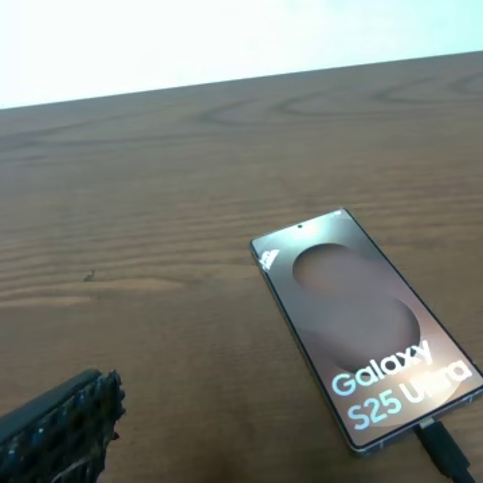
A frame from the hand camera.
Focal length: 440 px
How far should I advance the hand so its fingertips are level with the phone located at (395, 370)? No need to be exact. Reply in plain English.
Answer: The along-axis distance from the fingertips to the phone located at (395, 370) works out to 10 cm.
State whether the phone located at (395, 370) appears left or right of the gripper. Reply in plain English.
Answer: The phone located at (395, 370) is positioned to the gripper's right.
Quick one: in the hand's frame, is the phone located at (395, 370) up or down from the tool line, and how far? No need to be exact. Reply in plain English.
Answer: The up/down move of the end effector in its own frame that lines it up with the phone located at (395, 370) is 9 cm down.
